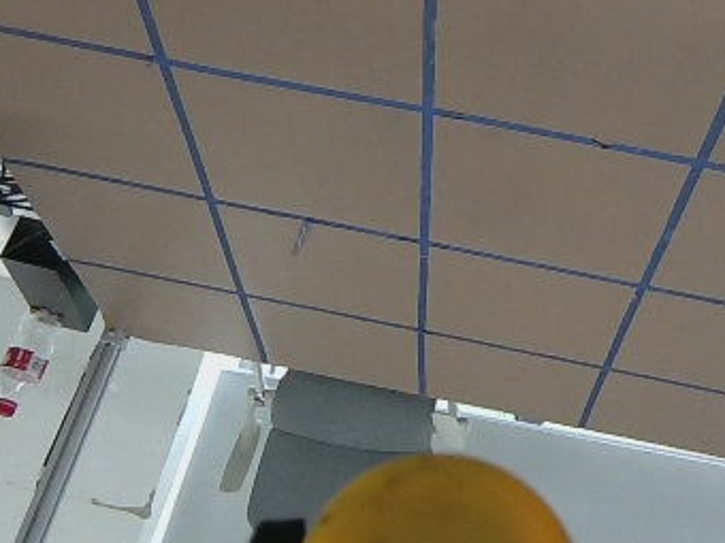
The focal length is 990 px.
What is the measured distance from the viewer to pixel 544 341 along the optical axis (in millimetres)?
1218

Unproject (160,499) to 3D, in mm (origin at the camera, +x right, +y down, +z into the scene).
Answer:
(-494, 563, 2571)

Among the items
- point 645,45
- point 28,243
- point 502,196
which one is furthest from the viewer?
point 28,243

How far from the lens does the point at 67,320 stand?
1560 millimetres

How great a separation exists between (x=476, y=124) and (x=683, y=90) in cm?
18.5

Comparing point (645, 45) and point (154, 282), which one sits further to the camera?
point (154, 282)

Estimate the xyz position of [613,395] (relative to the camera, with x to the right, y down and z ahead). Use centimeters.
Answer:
(33.3, 16.5, 130.7)

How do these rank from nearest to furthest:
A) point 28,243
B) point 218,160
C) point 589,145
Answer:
1. point 589,145
2. point 218,160
3. point 28,243

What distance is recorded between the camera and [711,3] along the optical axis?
0.656 m

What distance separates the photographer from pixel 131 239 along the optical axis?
121.5 centimetres

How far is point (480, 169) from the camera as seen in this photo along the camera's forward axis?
912 millimetres

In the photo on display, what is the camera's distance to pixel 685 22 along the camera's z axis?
679 millimetres

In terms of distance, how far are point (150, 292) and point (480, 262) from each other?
49.4cm

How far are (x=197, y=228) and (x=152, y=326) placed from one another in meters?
0.352

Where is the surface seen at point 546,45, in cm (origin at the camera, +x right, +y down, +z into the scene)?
(14.0, -17.2, 73.7)

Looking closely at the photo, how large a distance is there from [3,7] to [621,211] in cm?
57.4

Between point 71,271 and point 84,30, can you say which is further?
point 71,271

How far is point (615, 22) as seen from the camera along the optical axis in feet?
2.287

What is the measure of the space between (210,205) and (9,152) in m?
0.215

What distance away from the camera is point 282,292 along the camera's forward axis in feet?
4.146

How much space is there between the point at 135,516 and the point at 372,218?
175.4cm

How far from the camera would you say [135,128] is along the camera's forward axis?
3.246ft

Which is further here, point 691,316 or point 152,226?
point 152,226
